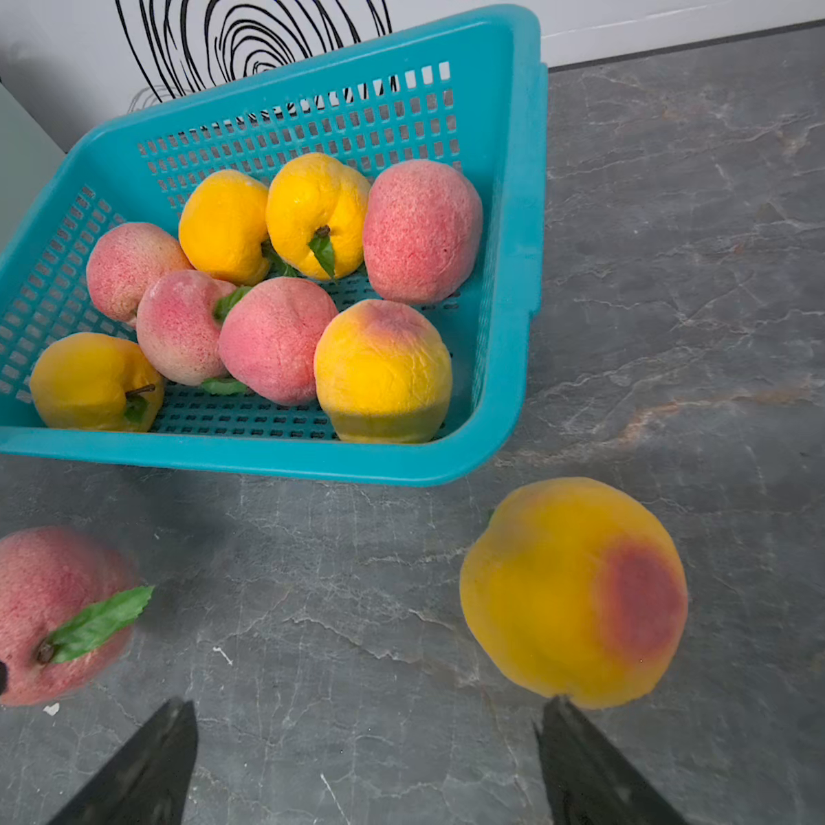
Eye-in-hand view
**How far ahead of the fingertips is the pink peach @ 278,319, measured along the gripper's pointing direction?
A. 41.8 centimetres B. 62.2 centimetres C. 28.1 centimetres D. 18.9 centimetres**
D

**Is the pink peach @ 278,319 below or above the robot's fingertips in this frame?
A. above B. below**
A

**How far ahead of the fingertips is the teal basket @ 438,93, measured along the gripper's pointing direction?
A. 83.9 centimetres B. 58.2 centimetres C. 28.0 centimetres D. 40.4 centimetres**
C

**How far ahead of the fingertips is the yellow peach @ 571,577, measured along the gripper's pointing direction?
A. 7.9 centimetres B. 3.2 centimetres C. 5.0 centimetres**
C

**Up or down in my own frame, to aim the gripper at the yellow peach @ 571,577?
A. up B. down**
B

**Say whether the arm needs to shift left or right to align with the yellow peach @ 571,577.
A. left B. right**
B

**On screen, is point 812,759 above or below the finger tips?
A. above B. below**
B

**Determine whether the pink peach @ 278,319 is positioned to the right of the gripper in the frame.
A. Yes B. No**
B

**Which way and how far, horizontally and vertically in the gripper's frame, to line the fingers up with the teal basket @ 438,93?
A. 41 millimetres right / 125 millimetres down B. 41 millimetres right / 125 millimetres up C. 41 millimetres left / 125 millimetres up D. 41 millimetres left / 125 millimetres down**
B

